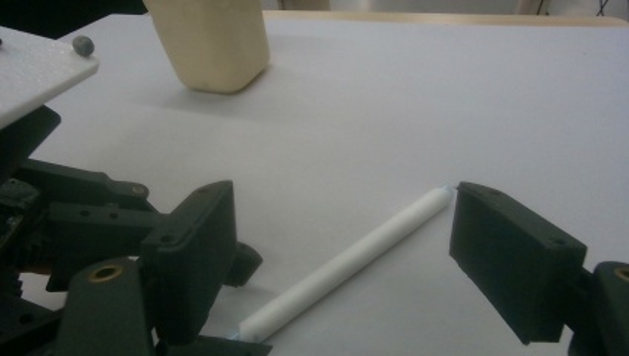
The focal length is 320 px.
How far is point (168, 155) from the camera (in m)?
0.270
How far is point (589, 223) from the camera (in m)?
0.176
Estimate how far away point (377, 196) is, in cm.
20.9
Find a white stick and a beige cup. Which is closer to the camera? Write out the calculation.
White stick: at (258, 327), depth ≈ 14.7 cm
Beige cup: at (211, 30), depth ≈ 27.8 cm
Comparison: 14.7 < 27.8
Closer to the camera: white stick
